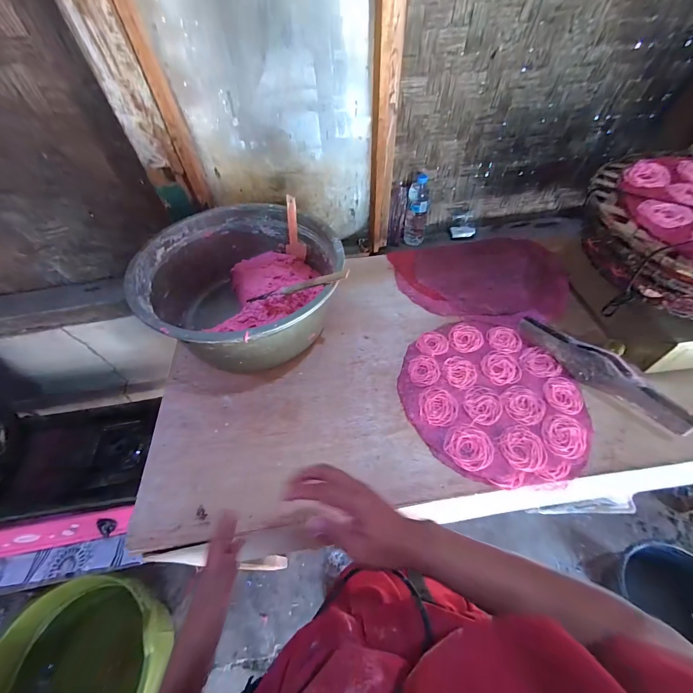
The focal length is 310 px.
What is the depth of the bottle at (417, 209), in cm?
99.8
